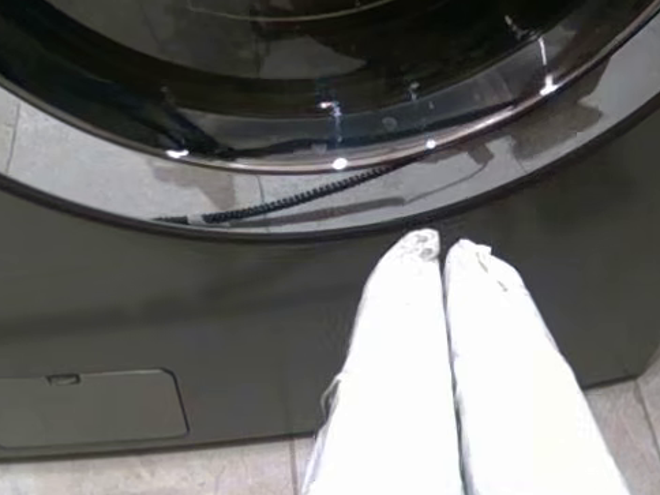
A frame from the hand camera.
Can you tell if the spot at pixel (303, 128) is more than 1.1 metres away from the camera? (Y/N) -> N
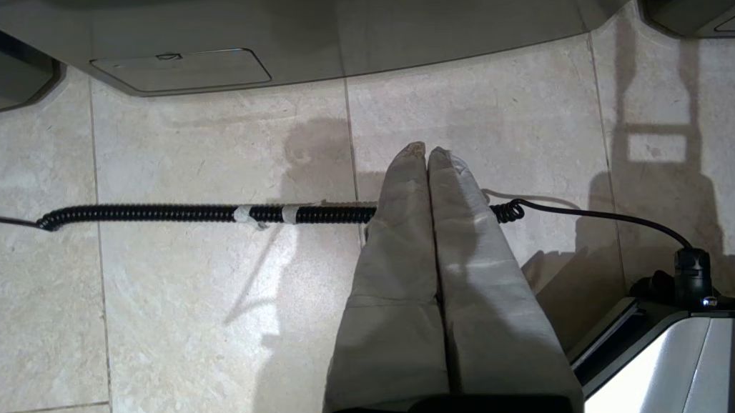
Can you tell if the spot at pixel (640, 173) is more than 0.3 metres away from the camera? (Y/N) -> Y
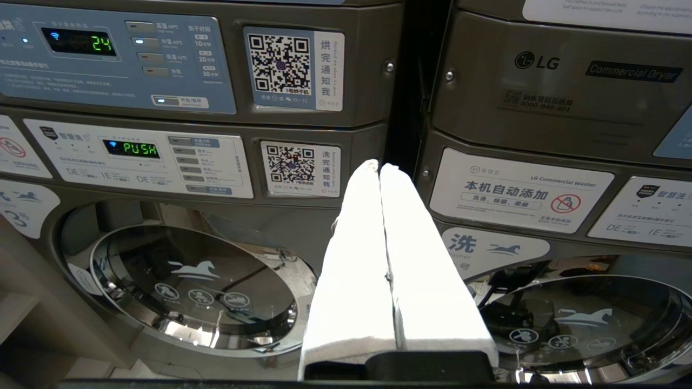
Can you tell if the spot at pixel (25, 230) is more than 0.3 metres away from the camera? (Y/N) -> Y
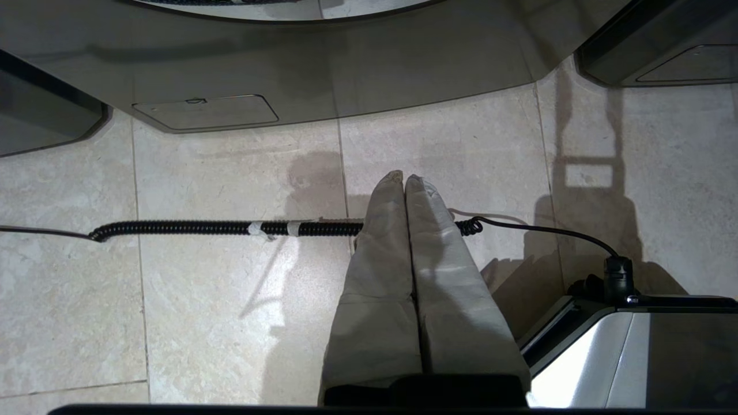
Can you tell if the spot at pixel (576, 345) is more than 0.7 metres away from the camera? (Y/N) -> N
